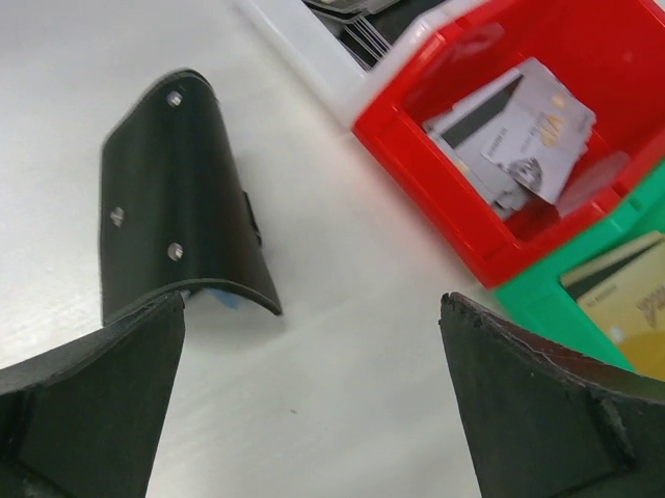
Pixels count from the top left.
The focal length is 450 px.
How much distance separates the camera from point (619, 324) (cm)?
26.4
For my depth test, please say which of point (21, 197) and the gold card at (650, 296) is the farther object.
gold card at (650, 296)
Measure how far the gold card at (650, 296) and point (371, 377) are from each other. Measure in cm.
17.8
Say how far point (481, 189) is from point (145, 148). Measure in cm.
18.2
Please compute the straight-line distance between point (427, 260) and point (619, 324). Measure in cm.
11.5
